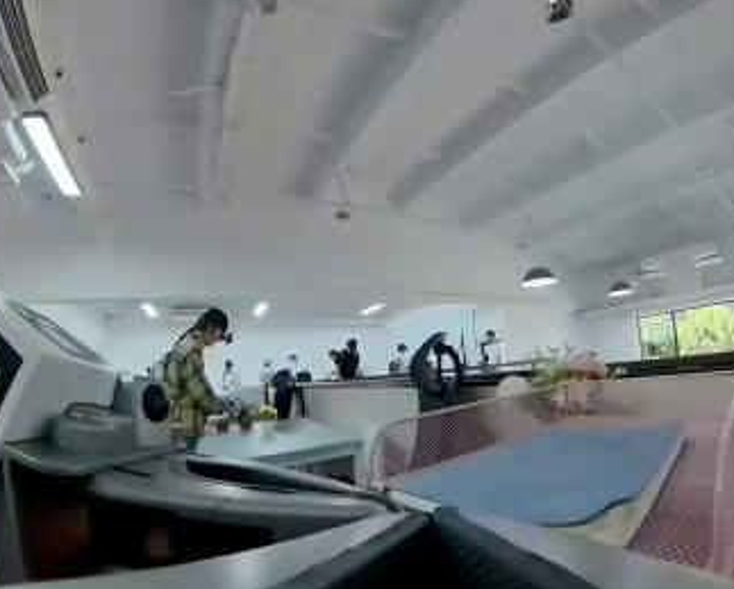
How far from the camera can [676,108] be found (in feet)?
8.470

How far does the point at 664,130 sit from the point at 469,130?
2336 millimetres

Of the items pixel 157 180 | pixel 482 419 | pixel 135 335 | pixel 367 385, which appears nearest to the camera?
pixel 482 419

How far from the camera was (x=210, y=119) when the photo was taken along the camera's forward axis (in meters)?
3.007

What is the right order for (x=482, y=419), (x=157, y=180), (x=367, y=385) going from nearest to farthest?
1. (x=482, y=419)
2. (x=367, y=385)
3. (x=157, y=180)

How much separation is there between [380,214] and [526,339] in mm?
3103

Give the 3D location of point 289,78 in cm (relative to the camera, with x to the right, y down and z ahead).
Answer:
(-73.1, -191.0, 289.3)

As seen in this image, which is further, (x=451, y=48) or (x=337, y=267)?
(x=337, y=267)

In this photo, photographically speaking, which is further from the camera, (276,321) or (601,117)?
(276,321)

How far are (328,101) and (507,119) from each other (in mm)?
1824

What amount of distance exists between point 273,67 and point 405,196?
2542mm

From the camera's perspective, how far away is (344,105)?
331.6cm

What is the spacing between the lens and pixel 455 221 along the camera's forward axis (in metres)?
5.231

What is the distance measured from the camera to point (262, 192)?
4589 mm

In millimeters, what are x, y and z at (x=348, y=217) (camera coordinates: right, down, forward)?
(-227, -926, 4169)

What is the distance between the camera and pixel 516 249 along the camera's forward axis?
5498 mm

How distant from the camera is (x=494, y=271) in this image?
5.370 m

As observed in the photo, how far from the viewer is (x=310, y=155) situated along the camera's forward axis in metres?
4.041

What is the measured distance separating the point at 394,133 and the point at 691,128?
3437 millimetres

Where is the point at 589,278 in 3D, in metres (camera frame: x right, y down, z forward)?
(4.044, -0.387, 5.491)

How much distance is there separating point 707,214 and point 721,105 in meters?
2.360

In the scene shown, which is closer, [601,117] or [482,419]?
[482,419]

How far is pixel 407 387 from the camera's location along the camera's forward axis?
1320 mm
